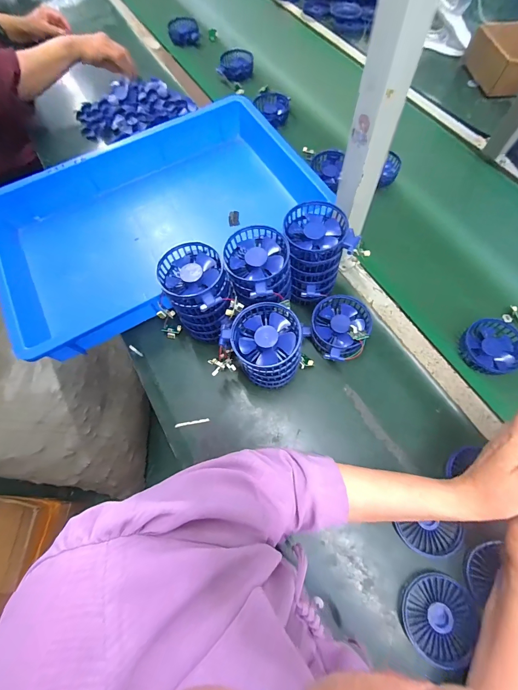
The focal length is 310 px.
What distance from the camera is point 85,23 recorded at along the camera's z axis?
88.0 cm

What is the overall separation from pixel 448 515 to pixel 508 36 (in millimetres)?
997

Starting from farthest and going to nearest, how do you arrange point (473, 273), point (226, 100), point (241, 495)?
point (226, 100) > point (473, 273) > point (241, 495)

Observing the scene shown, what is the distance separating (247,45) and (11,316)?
0.971m

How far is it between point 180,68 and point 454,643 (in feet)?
4.229

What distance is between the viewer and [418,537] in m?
0.395

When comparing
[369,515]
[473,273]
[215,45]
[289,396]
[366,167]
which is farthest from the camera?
[215,45]

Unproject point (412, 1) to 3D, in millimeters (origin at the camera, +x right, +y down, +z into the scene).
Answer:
(132, -294, 263)

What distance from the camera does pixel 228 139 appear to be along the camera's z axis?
687 mm

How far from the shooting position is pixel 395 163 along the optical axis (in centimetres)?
63.0

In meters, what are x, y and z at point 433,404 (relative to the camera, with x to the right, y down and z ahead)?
(0.266, 0.092, 0.460)

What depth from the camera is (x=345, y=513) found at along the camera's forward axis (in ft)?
1.142

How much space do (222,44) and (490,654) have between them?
1353 millimetres

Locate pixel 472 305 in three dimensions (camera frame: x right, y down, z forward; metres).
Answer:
(0.429, -0.078, 0.608)

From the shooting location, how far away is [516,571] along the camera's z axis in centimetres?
30.3

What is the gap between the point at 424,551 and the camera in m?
0.389

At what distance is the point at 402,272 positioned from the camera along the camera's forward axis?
0.683 meters

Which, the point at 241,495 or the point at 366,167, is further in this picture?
the point at 366,167

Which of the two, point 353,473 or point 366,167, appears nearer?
point 353,473

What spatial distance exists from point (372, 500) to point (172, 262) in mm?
391

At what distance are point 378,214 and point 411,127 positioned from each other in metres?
0.276

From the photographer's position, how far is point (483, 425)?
17.27 inches

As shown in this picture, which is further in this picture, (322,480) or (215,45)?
(215,45)
